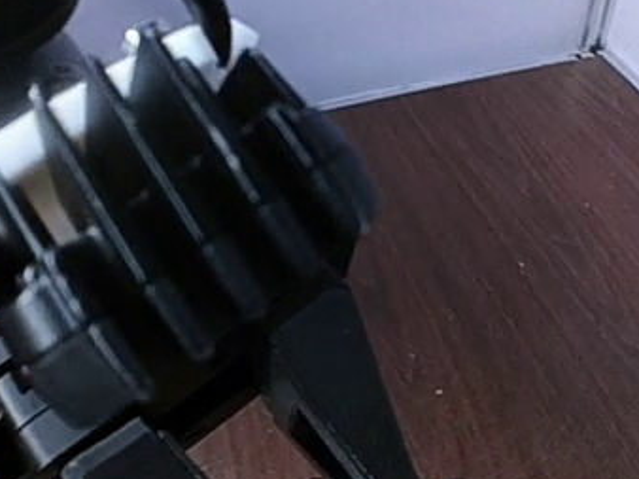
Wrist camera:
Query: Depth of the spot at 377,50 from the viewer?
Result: 0.745 metres.
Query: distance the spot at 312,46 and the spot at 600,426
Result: 0.506 metres.
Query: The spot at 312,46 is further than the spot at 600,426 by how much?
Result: 0.260 metres.
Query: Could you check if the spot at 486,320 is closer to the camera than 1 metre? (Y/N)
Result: Y.
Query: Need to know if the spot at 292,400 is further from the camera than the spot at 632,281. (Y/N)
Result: N.
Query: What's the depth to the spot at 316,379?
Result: 0.120 metres.
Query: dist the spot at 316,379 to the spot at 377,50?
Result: 0.678 metres.
